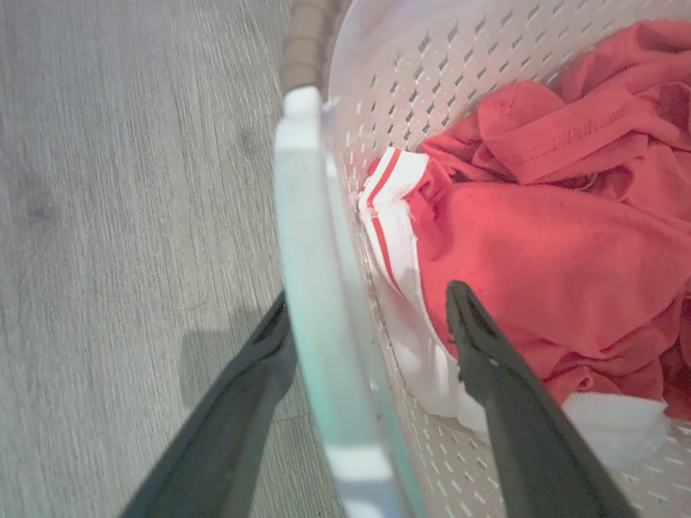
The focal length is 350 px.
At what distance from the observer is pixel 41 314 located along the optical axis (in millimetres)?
233

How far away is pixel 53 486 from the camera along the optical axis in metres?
0.223

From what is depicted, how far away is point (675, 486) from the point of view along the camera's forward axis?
12.9cm

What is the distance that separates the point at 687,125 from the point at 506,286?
12.3cm

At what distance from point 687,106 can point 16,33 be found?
423 millimetres

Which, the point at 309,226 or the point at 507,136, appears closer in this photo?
the point at 309,226

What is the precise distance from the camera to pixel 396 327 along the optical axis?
170mm

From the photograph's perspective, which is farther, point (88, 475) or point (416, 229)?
point (88, 475)

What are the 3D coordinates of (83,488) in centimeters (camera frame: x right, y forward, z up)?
(-15.5, 22.2, -13.7)

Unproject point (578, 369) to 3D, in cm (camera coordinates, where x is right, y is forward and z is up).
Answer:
(11.4, 16.1, -5.5)

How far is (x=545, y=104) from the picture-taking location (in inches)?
6.62

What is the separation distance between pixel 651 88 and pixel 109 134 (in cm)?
32.0

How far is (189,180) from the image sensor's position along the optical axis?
0.781ft

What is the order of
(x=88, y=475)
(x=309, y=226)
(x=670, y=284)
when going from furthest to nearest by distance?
(x=88, y=475)
(x=670, y=284)
(x=309, y=226)

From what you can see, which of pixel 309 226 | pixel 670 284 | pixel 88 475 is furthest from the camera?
pixel 88 475

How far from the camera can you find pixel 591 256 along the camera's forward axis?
0.532 ft

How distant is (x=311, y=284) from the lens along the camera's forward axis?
6.7 centimetres

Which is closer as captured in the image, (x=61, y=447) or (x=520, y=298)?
(x=520, y=298)

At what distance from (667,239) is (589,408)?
0.089 meters

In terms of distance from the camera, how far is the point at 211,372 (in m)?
0.225

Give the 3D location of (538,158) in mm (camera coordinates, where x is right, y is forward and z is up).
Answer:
(96, 165, 50)

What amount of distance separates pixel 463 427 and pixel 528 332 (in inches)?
2.38

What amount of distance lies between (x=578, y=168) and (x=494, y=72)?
64mm
